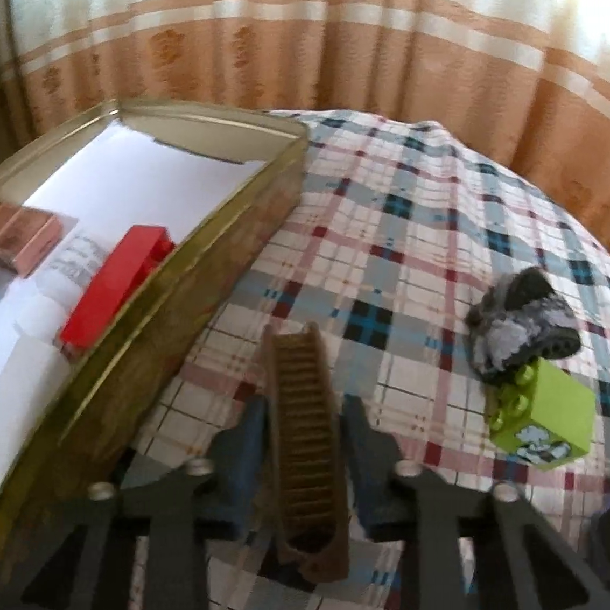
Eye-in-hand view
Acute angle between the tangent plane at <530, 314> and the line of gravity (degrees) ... 86°
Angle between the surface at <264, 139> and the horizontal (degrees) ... 85°
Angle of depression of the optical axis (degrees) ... 52°
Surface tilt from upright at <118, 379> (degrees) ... 4°
